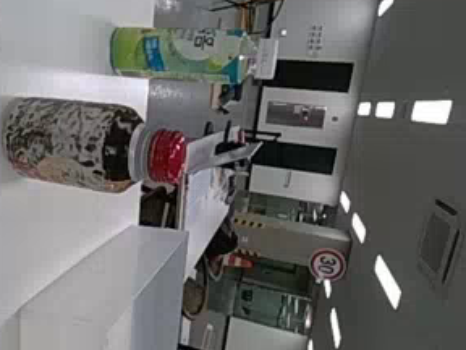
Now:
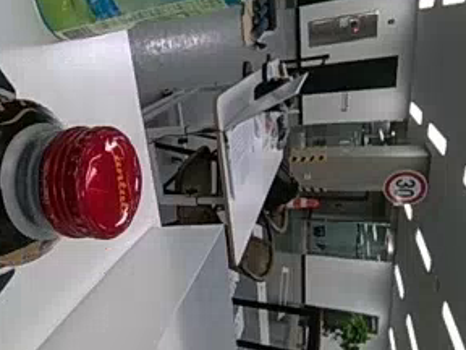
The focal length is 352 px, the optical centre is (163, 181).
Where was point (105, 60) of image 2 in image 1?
[133, 94]
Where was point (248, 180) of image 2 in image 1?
[198, 221]
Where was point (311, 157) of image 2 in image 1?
[251, 223]
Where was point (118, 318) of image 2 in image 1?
[114, 271]
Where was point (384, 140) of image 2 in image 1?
[316, 220]
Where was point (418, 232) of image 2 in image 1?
[333, 310]
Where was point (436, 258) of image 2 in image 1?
[345, 336]
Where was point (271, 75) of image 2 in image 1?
[231, 137]
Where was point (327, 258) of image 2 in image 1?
[250, 323]
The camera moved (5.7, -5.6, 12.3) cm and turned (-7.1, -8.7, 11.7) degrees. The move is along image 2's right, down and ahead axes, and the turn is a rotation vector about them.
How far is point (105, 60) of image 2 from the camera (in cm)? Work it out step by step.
In image 1: (133, 94)
Lens distortion: small
Without the rotation = (133, 94) rotated by (7.1, 8.7, -11.7) degrees = (164, 50)
Shift in x = 164 − 105 = 59 px
Pixels from centre = 164 − 163 = 1 px
Depth = (focal length × move right − pixels from centre × move ahead) ÷ shift = (352 × 5.7 − 1 × 12.3) ÷ 59 = (2006.4 − 12.3) ÷ 59 = 1994.1 ÷ 59 = 33.8 cm
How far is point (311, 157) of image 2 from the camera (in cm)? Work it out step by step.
In image 1: (251, 223)
Lens distortion: small
Without the rotation = (251, 223) rotated by (7.1, 8.7, -11.7) degrees = (312, 155)
Shift in y = 155 − 157 = -2 px, too small to triangulate
Depth by eye ≈ 789.0 cm
